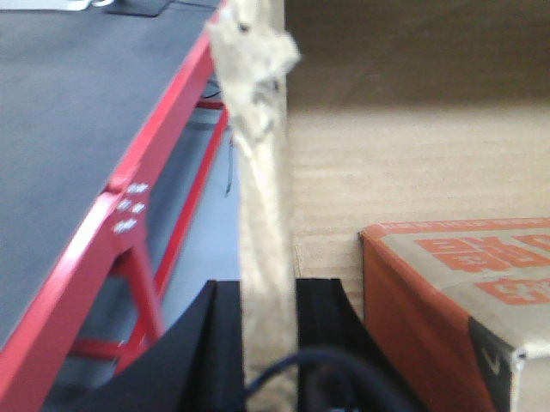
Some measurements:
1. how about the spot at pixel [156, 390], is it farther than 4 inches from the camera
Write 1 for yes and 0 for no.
0
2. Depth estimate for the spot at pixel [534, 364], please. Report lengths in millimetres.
About 133 millimetres from the camera.
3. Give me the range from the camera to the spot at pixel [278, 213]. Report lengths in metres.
Close to 0.077 metres.
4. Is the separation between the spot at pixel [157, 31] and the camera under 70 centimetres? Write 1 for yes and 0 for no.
0
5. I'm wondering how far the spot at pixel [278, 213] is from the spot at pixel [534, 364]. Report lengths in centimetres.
It comes to 11.1 centimetres.
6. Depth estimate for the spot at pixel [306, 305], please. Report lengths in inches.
I'd say 3.7 inches.
